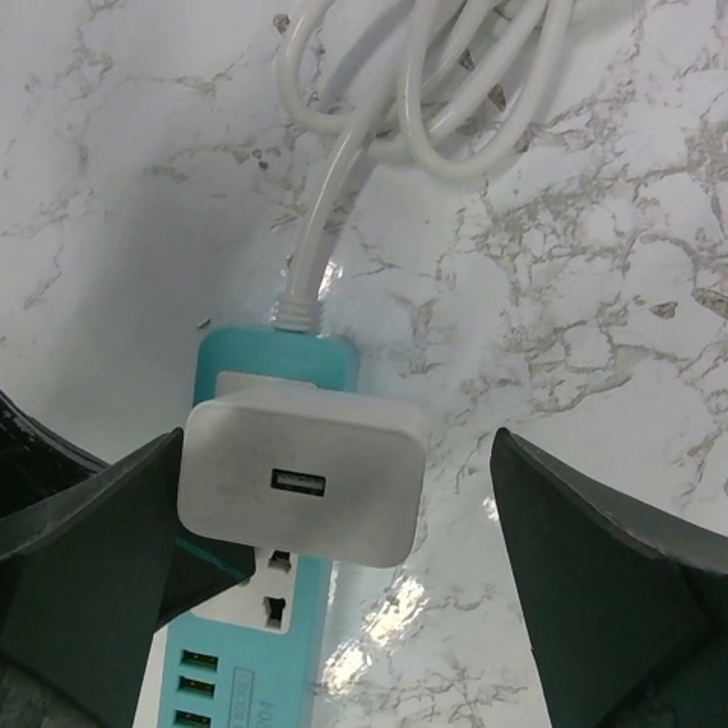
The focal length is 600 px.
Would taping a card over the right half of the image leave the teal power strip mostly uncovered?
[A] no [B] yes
B
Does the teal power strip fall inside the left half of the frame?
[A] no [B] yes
B
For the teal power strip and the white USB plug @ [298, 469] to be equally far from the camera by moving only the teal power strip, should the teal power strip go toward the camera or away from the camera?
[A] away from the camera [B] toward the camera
B
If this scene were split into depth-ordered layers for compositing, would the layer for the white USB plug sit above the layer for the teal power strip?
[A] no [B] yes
B
